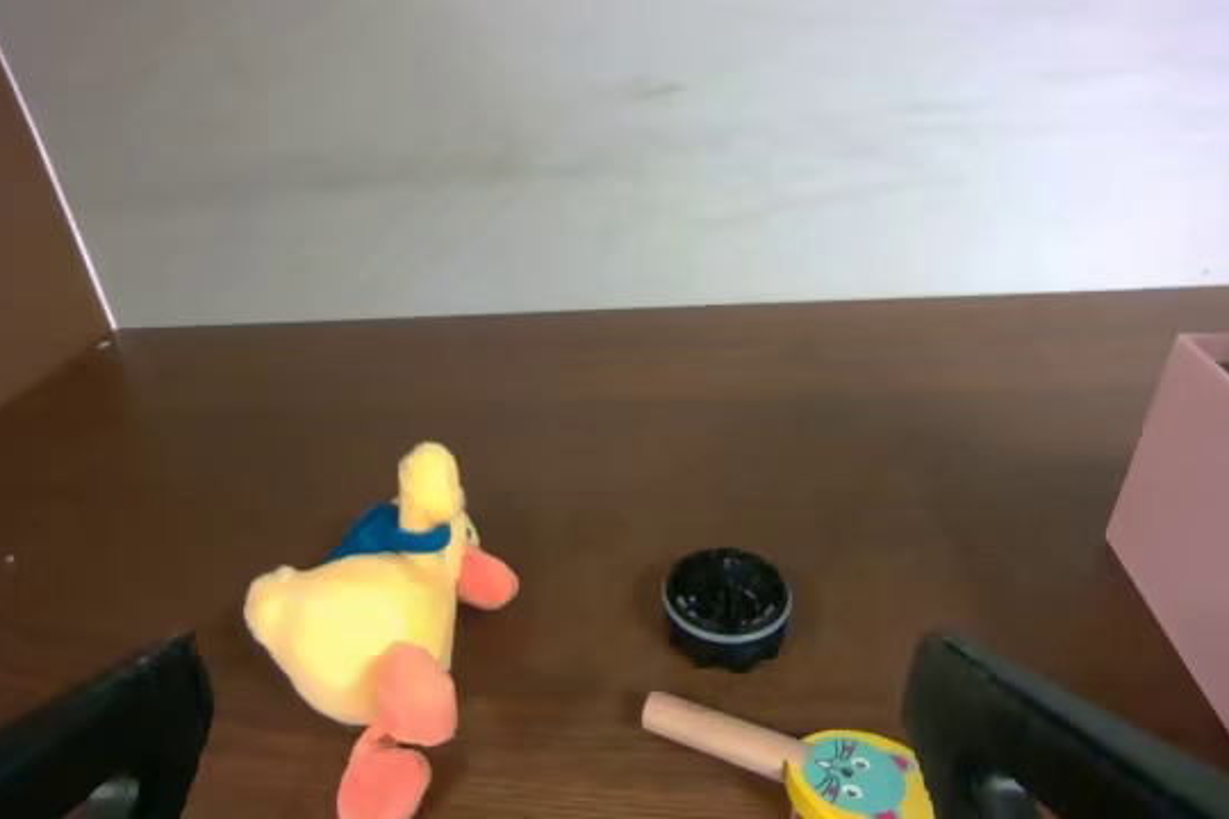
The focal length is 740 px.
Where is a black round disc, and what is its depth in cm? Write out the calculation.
Pixel: (727, 604)
Edge pixels: (665, 609), (790, 609)
Apparent size = 790 - 665 = 125 px
Real size ≈ 5.0 cm
Distance = focal length × real size / apparent size = 740 × 5.0 / 125 = 29.6 cm
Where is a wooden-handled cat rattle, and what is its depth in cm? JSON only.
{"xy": [811, 763], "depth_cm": 24.2}
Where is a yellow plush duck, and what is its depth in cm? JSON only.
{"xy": [378, 638], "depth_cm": 26.7}
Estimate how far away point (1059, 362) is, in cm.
47.8
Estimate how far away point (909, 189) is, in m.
0.548
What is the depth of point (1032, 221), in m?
0.547
